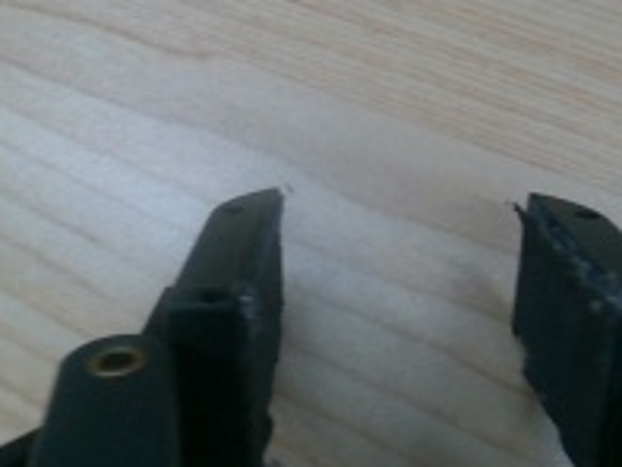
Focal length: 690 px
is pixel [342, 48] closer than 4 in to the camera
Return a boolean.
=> false
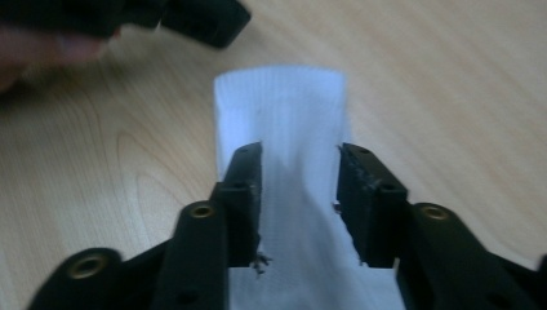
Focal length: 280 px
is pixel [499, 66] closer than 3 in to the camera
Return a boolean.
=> false
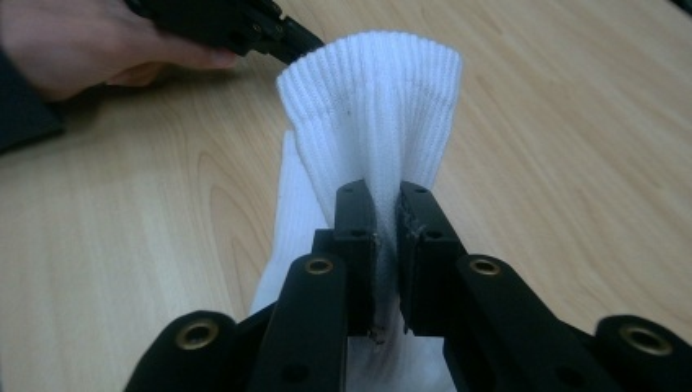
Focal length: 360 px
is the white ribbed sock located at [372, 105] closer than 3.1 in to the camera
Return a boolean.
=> false
